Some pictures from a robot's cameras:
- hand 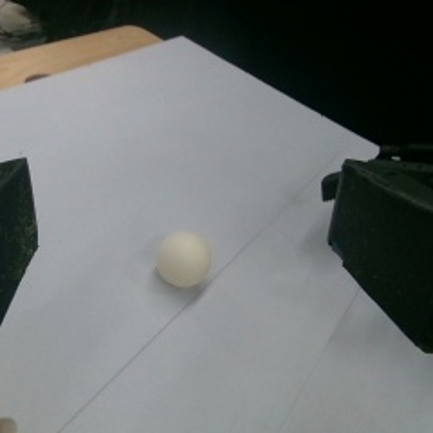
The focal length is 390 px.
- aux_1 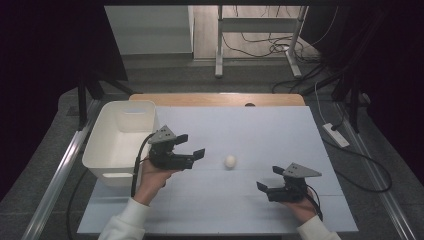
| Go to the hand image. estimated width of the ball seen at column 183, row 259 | 38 mm |
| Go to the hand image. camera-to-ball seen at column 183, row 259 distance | 267 mm |
